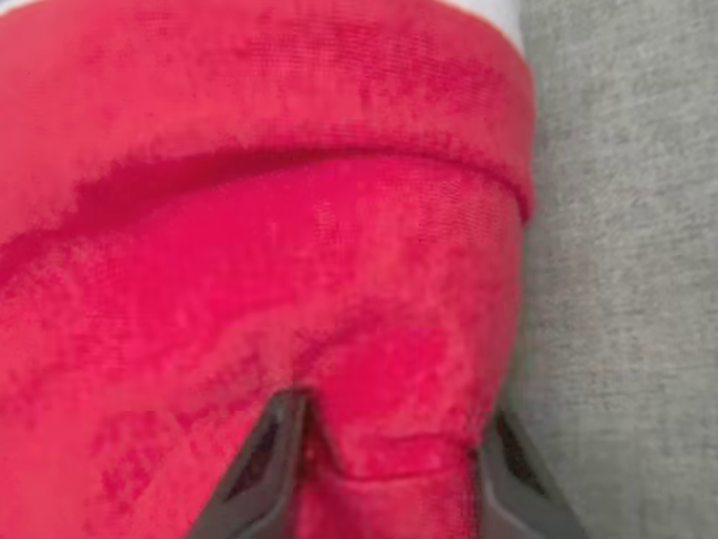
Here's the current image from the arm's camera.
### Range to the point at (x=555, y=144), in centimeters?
10.4

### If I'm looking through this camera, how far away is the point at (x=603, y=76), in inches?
4.0

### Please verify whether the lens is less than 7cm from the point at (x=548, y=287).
no

